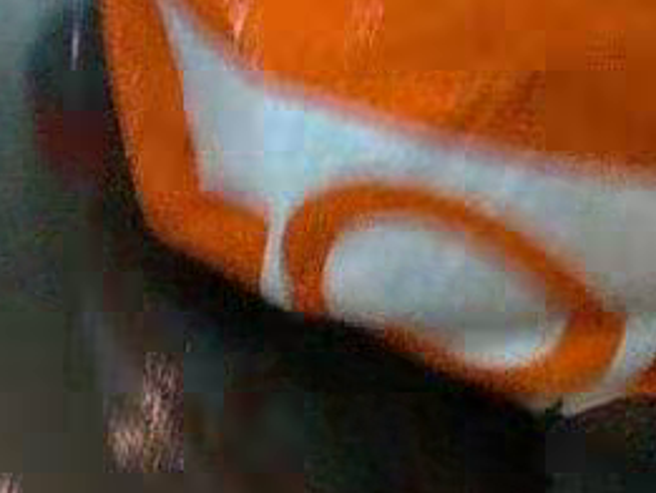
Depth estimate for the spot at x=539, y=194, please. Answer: Approximately 152 mm.
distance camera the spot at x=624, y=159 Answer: Approximately 143 mm.
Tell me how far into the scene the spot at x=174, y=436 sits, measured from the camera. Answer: Approximately 194 mm.
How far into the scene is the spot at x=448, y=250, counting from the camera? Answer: Approximately 167 mm.
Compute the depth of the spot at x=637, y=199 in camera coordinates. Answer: Approximately 147 mm.
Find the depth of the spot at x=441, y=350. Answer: Approximately 188 mm.
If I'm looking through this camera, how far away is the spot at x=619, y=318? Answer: Approximately 164 mm.
